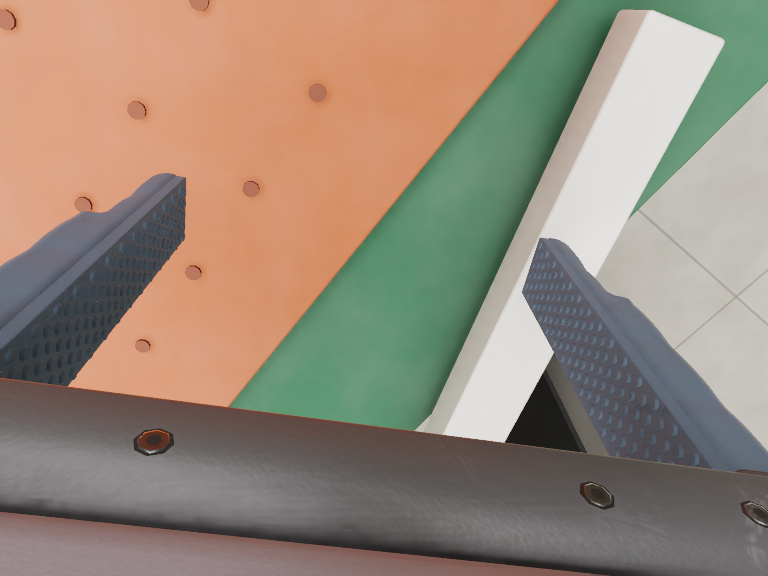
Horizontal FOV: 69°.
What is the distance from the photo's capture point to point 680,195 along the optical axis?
104.1 centimetres

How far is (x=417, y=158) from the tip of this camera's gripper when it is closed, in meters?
0.077

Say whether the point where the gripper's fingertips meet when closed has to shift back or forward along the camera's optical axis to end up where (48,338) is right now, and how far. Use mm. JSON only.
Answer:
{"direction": "back", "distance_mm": 94}

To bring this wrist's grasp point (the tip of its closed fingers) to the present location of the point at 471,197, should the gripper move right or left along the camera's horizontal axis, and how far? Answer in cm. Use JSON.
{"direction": "right", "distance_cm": 5.2}

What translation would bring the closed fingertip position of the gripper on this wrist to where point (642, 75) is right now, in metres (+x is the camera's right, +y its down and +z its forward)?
(0.108, -0.064, 0.010)

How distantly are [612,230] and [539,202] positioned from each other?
0.112ft

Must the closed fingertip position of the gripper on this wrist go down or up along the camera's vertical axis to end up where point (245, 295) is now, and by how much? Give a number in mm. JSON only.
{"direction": "down", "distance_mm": 23}

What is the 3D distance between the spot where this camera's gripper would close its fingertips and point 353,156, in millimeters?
73

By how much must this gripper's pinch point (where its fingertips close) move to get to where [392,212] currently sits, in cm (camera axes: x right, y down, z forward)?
(1.2, -2.0, 7.9)

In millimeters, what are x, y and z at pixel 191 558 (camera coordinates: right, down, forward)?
(-19, 27, 56)

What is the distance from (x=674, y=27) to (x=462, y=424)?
0.657ft

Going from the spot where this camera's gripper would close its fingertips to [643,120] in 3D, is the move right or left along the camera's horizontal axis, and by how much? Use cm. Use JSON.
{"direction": "right", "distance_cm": 11.2}

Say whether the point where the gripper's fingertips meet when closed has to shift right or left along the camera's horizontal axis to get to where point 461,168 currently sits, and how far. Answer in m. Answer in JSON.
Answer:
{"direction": "right", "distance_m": 0.046}

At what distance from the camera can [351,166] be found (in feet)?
0.876

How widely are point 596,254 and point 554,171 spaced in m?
0.042

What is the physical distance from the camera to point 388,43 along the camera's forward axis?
9.58 inches

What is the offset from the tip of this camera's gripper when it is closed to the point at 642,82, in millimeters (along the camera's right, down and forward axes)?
(109, -62, 11)

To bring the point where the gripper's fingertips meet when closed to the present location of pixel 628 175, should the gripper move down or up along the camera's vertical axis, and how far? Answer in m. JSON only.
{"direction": "up", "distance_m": 0.029}

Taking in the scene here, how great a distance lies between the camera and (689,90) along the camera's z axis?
0.721ft

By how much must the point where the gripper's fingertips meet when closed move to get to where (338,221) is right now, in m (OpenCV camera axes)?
(-0.015, -0.015, 0.072)
